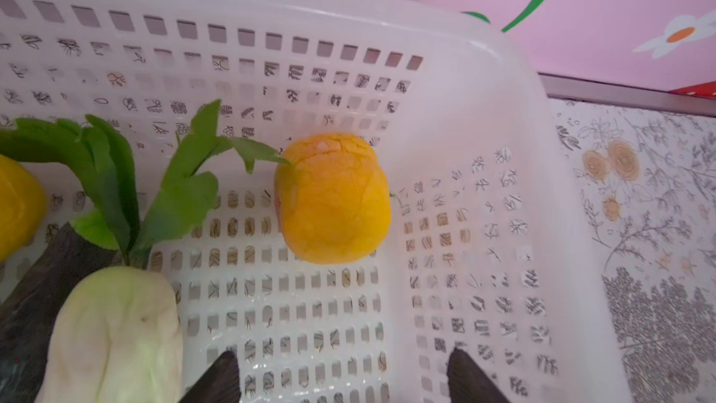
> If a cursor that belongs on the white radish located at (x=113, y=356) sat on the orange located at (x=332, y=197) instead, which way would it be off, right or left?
right
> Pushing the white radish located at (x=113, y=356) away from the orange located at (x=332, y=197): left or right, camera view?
left
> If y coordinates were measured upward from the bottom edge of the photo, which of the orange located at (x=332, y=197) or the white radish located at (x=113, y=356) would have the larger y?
the orange
